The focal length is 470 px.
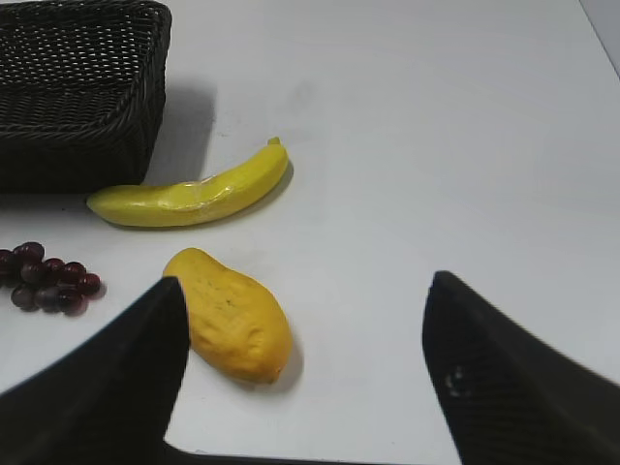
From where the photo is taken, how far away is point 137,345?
0.292 ft

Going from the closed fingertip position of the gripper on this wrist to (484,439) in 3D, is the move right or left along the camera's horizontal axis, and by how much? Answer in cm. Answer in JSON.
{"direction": "right", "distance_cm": 3.2}

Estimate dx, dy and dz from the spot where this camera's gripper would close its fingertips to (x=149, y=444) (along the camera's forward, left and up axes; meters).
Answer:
(-0.025, 0.031, -0.021)

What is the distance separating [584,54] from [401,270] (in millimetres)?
350

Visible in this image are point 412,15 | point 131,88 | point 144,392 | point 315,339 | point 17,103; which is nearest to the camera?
point 144,392

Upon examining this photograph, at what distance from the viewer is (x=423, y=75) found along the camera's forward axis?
20.75 inches

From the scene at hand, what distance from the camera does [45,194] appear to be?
0.454 m

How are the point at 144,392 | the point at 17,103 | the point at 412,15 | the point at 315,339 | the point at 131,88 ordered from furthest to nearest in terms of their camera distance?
1. the point at 412,15
2. the point at 17,103
3. the point at 131,88
4. the point at 315,339
5. the point at 144,392

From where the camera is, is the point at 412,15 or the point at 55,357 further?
the point at 412,15

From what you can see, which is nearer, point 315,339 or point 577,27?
point 315,339

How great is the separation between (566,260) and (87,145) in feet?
1.265

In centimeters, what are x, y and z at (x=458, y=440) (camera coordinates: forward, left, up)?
(10.1, -3.1, -4.8)

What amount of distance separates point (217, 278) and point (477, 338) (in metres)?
0.263

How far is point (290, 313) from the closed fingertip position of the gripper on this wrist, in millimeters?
250

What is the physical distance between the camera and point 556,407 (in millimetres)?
66

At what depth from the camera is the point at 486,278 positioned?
1.225 ft

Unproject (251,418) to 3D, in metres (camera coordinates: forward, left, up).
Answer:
(0.322, 0.041, -0.137)

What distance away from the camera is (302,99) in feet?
1.691

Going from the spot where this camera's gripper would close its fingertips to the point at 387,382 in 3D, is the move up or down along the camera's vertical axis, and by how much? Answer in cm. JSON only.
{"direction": "down", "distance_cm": 9.1}

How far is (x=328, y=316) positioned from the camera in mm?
363

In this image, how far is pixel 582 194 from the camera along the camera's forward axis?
1.363 ft

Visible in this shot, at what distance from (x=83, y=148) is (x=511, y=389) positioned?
37.8 centimetres

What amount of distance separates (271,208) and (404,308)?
0.146 meters

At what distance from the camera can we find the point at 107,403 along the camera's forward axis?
0.250 ft

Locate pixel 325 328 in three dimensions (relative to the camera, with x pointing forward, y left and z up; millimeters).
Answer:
(356, -10, -86)

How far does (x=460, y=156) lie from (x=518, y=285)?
0.138m

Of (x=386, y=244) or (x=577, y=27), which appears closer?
(x=386, y=244)
